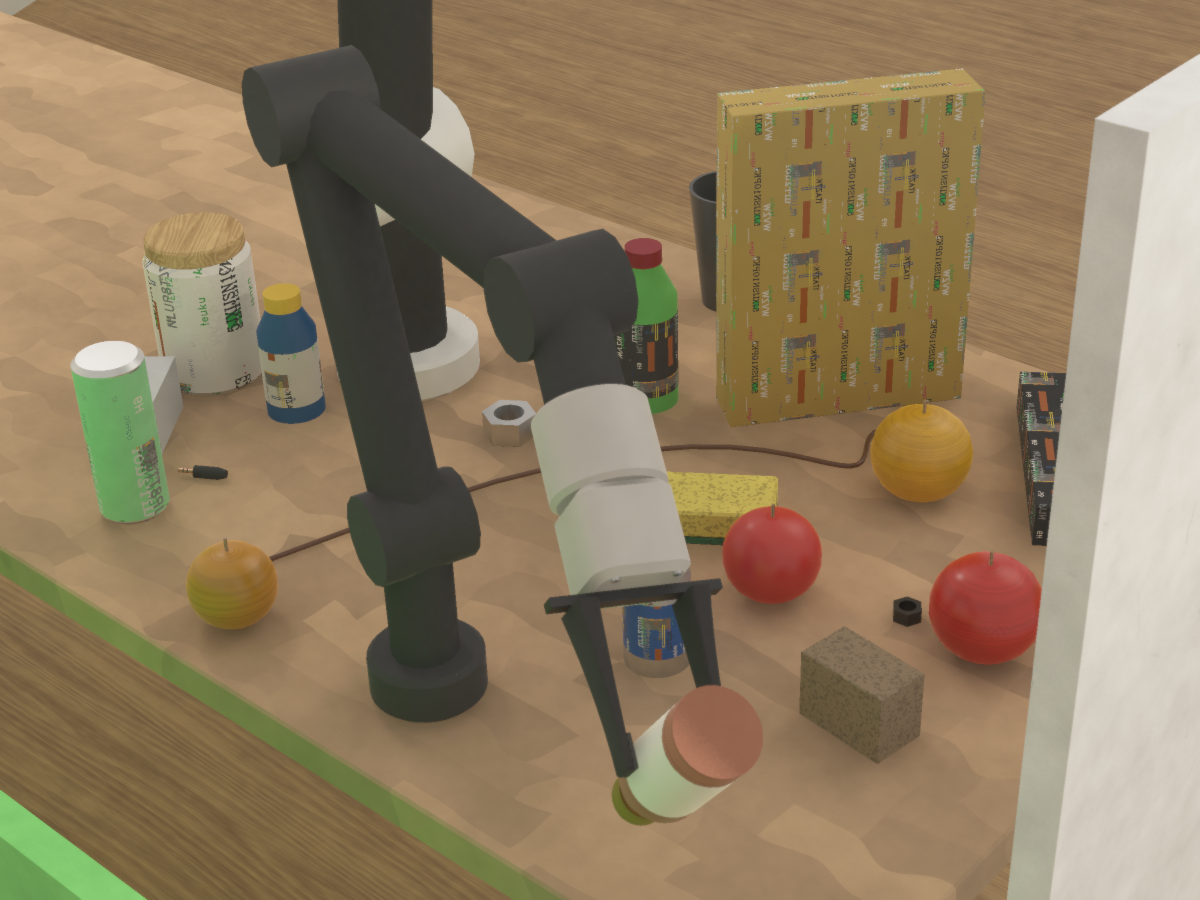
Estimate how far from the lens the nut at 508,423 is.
Looks like 1.52 meters.
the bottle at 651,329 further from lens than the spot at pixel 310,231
Yes.
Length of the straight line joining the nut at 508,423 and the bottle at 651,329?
I'd say 0.14 meters.
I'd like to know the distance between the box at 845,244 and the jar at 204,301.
Best guess: 0.52 meters.
